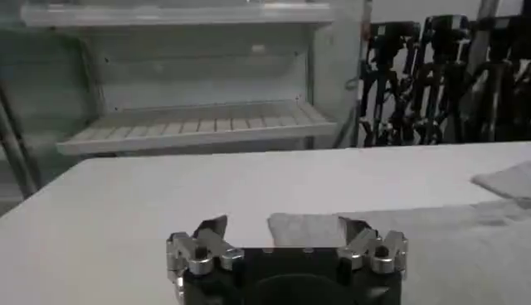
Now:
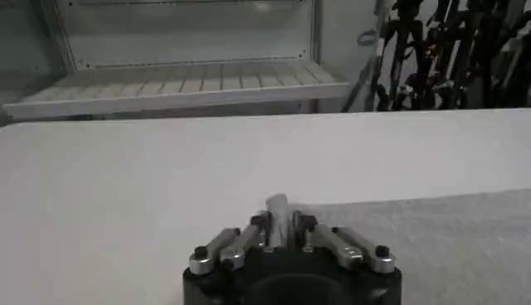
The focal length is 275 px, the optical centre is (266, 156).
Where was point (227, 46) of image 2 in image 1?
[234, 91]
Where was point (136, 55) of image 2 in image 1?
[157, 99]
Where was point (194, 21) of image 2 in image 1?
[207, 72]
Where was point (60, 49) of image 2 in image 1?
[94, 95]
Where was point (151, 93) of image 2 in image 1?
[173, 132]
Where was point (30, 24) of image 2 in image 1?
[74, 77]
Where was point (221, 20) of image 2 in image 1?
[230, 70]
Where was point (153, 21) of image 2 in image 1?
[173, 72]
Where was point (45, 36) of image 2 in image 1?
[83, 86]
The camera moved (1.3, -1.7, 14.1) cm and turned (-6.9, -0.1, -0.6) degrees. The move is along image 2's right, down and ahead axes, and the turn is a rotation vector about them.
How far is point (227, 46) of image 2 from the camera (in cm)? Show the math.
Match in image 1: (234, 91)
Lens distortion: small
With the camera's turn undone = (234, 91) rotated by (6.9, 0.1, 0.6) degrees = (234, 54)
Disparity in y = 54 - 46 = 8 px, too small to triangulate
Depth: about 104.5 cm
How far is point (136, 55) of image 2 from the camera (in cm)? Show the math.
Match in image 1: (157, 99)
Lens distortion: small
With the camera's turn undone = (157, 99) rotated by (6.9, 0.1, 0.6) degrees = (155, 62)
Disparity in x = 155 - 136 = 19 px
Pixels from centre = 155 - 266 = -111 px
Depth = (focal length * move right - pixels from centre * move ahead) / disparity = (275 * 1.3 - (-111) * 14.1) / 19 = (357.5 - (-1565.1)) / 19 = 1922.6 / 19 = 101.2 cm
